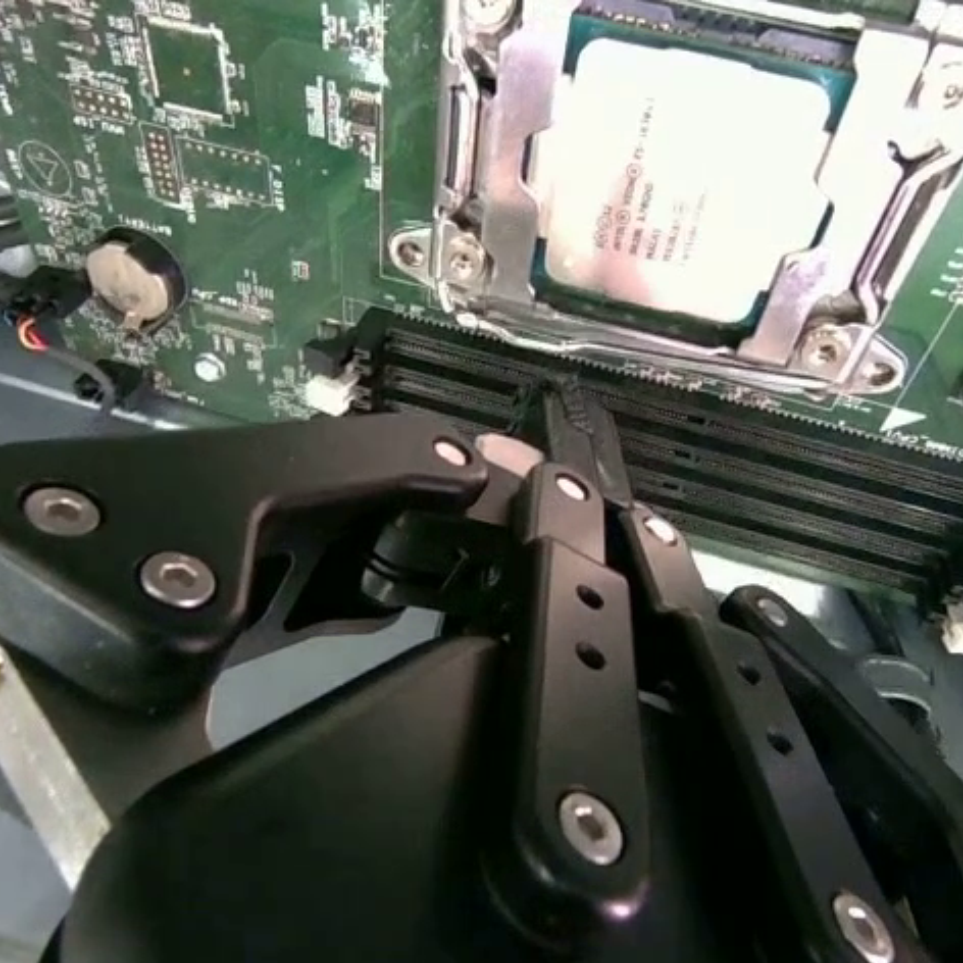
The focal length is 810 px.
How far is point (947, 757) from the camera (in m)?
0.174
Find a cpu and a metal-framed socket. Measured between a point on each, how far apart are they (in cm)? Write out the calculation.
Cpu: pixel (700, 172), depth ≈ 13.1 cm
Metal-framed socket: pixel (488, 184), depth ≈ 14.3 cm
Gap across the image ≈ 3.5 cm
Depth gap = 14.3 - 13.1 = 1.2 cm
Straight-line distance = √(gap across the image² + depth gap²) = √(3.5² + 1.2²) = 3.7 cm
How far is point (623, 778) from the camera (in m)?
0.071
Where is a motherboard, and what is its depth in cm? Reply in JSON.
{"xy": [223, 184], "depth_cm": 16.6}
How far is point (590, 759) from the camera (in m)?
0.071
